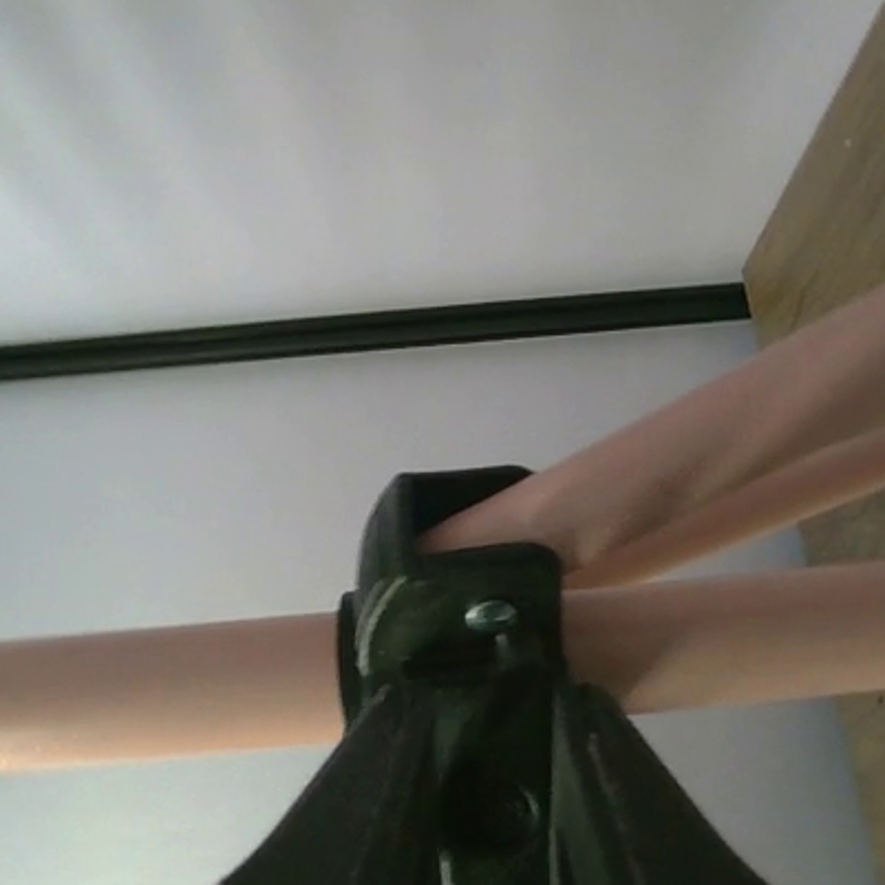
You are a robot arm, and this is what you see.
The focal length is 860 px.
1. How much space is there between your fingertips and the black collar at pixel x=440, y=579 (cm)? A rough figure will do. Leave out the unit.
2
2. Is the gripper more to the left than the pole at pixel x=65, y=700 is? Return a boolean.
false
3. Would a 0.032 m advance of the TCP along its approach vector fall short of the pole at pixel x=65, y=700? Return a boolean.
false
